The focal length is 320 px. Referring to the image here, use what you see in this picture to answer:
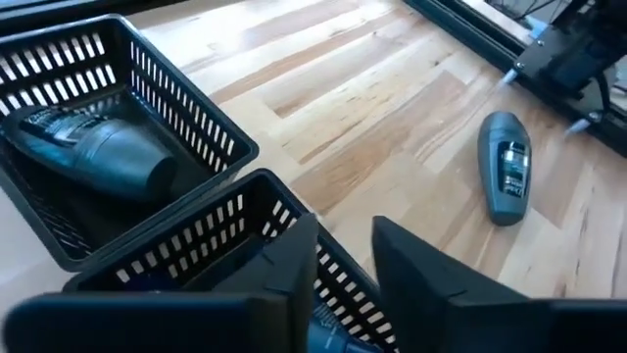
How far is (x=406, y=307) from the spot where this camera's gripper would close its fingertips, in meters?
0.036

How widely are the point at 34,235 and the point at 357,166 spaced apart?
0.233m

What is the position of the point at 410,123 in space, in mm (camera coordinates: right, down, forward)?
(102, -61, 341)

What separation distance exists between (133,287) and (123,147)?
0.268 ft

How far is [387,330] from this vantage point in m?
0.176

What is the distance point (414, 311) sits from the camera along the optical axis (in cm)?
7.3

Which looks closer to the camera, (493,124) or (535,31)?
(493,124)

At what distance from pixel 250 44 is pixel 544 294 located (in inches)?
14.40

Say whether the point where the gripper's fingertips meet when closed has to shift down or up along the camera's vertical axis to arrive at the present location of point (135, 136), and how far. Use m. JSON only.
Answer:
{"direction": "up", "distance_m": 0.046}

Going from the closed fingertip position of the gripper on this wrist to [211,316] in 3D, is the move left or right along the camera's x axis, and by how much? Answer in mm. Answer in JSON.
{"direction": "left", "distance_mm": 22}

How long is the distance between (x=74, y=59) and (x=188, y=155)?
10.1 centimetres

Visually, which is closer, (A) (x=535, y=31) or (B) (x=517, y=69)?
(B) (x=517, y=69)

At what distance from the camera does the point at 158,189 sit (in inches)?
7.78

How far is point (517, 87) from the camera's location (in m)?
0.445

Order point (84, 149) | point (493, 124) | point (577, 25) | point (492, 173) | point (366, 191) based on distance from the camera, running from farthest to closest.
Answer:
point (577, 25) → point (493, 124) → point (492, 173) → point (366, 191) → point (84, 149)

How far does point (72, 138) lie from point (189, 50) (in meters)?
0.164

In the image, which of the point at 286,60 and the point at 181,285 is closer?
the point at 181,285

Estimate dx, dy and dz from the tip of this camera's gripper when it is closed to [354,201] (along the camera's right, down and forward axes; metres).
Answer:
(0.022, -0.001, 0.156)

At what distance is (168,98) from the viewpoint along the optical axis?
234 millimetres

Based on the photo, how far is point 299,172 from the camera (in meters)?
0.266

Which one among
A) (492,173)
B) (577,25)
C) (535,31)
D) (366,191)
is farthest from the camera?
(535,31)

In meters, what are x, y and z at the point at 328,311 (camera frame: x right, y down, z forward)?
(0.008, 0.083, 0.200)

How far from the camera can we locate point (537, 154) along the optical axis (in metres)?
0.372

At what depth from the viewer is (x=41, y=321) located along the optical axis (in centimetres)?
3.5

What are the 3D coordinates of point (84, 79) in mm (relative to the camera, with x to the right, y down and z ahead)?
(-173, -75, 235)

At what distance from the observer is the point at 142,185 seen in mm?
188

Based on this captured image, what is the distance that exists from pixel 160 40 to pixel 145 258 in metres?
0.241
